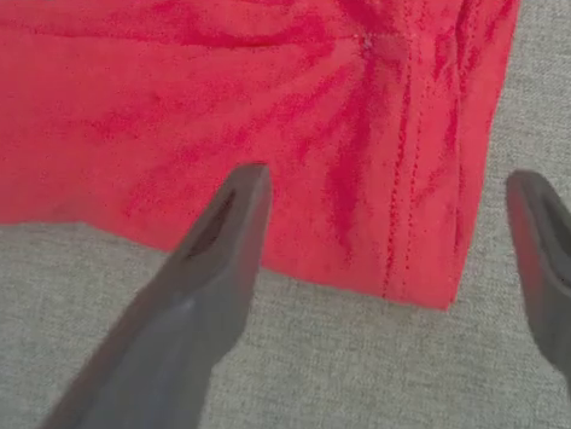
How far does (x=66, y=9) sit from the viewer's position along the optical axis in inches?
7.56

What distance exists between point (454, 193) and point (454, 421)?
0.211 feet

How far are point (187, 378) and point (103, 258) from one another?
4.94 inches

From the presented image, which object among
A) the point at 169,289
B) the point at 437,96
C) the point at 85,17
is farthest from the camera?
the point at 85,17

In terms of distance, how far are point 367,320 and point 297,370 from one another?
0.98 inches

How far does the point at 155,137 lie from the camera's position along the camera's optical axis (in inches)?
7.20

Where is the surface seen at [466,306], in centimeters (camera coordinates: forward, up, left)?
(17.2, -2.7, -5.3)

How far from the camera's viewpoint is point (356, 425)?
180 mm

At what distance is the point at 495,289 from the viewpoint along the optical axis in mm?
170

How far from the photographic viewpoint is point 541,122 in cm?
16.7

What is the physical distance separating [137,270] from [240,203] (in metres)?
0.10

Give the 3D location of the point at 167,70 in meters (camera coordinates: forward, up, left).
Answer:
(0.182, 0.043, 0.035)

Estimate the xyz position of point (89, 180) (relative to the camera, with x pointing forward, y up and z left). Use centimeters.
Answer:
(18.7, 1.1, 5.7)

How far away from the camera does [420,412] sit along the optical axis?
17.6cm

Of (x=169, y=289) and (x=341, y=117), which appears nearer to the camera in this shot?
(x=169, y=289)

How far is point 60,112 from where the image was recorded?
0.19 meters

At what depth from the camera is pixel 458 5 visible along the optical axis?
166mm

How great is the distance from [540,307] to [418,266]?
0.268 ft

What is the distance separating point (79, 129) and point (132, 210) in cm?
3.1

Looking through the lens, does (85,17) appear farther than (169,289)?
Yes

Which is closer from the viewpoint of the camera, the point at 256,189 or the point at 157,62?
the point at 256,189

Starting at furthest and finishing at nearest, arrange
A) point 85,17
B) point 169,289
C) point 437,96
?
point 85,17 > point 437,96 > point 169,289

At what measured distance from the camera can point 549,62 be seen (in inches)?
6.59
